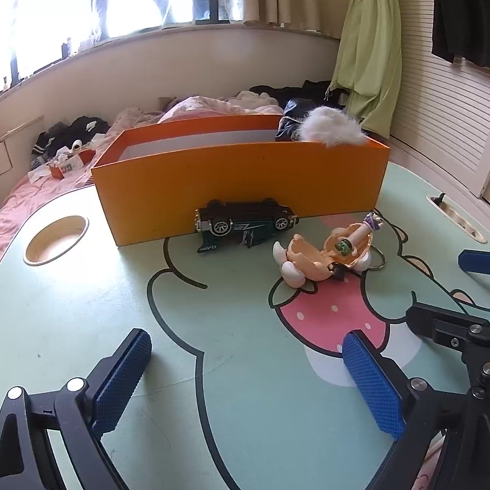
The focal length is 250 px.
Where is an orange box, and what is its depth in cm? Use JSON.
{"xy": [243, 187], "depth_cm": 16.6}
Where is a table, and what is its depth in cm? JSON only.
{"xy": [58, 315], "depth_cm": 12.5}
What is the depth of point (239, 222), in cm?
15.5
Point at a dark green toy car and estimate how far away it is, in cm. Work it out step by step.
Pixel: (244, 226)
Opposite edges: (196, 227), (296, 216)
Span in the image = √((296 − 196)² + (227 − 216)²) = 101 px
Physical span ≈ 6.8 cm
Distance = focal length × physical span / span in the image = 250 × 6.8 / 101 = 16.8 cm
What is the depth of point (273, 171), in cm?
16.2
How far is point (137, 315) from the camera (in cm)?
13.0
